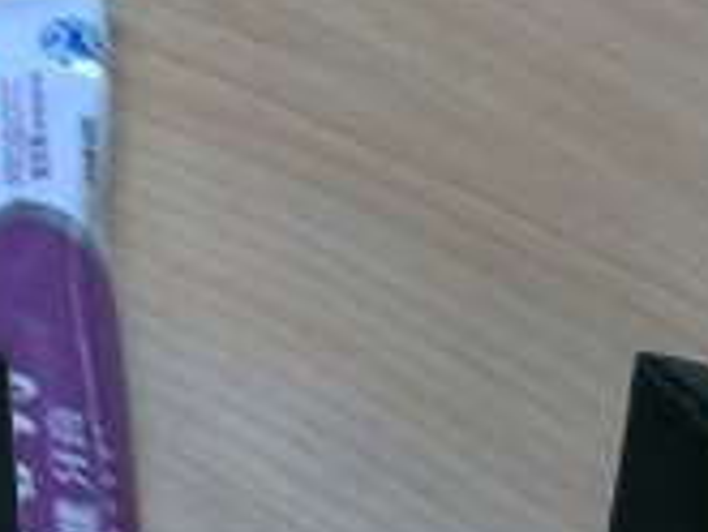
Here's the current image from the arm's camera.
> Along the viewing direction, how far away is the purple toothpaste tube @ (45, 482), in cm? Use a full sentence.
From the lens, the purple toothpaste tube @ (45, 482) is about 13.1 cm away.
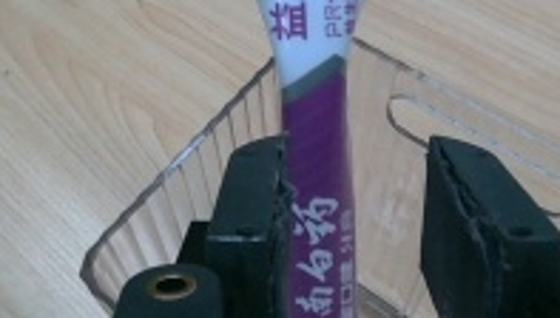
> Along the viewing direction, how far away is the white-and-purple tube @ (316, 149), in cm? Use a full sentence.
From the lens, the white-and-purple tube @ (316, 149) is about 13.8 cm away.
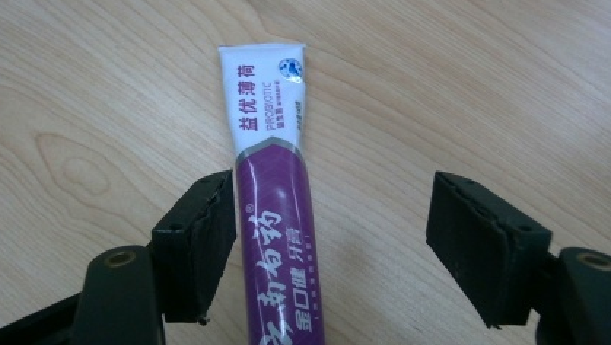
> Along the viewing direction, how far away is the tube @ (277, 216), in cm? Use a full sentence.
From the lens, the tube @ (277, 216) is about 12.4 cm away.
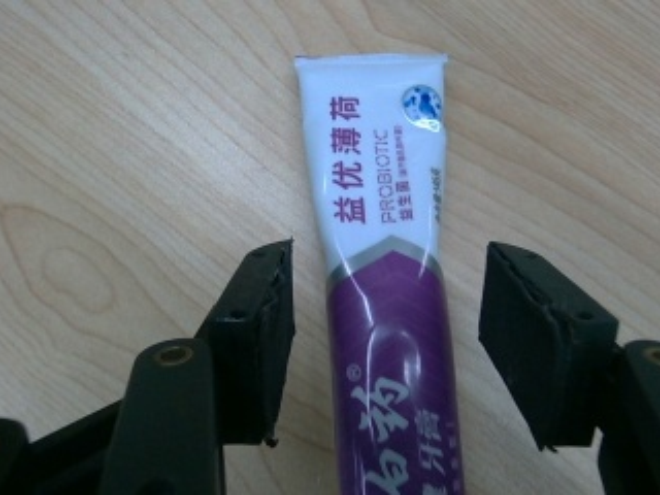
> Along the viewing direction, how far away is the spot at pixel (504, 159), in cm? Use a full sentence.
From the lens, the spot at pixel (504, 159) is about 13.7 cm away.
